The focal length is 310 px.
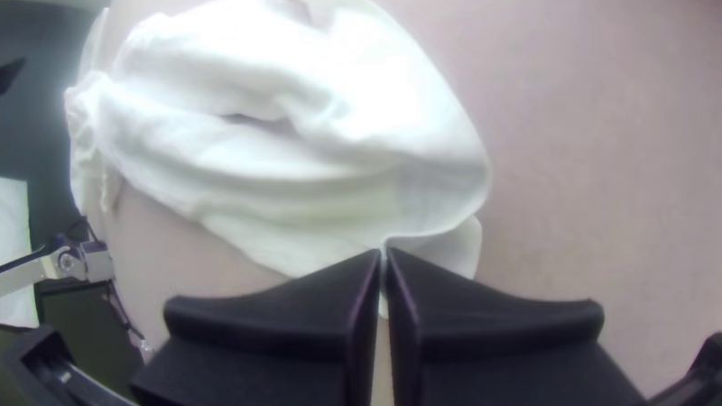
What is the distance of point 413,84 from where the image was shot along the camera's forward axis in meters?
0.088

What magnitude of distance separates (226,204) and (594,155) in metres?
0.179

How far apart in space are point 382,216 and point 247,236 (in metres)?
0.086

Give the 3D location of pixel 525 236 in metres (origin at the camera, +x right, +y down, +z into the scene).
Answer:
(0.065, 0.015, 0.110)

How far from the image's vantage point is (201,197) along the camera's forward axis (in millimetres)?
170

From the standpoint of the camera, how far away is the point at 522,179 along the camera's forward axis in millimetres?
108

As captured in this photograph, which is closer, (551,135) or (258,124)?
(551,135)

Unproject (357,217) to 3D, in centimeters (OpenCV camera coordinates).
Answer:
(-0.1, 0.6, 12.8)

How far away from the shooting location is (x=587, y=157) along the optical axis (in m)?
0.094

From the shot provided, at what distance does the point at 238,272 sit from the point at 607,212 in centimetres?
21.6

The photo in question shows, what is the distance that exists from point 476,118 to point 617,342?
0.396 ft

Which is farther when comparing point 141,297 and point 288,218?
point 141,297

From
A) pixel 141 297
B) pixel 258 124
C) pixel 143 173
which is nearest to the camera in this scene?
pixel 258 124

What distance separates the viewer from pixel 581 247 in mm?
99

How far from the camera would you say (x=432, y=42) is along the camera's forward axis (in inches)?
4.66

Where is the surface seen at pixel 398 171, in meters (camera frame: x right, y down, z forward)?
(0.013, -0.011, 0.106)

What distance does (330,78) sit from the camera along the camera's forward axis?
0.097 m

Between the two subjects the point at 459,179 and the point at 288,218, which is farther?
the point at 288,218

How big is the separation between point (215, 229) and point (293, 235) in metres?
0.065

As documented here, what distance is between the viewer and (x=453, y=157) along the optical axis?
0.091 meters

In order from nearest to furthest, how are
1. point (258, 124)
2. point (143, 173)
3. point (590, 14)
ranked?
point (590, 14) < point (258, 124) < point (143, 173)

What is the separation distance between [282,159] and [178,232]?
0.184 metres

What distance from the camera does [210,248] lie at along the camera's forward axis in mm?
218
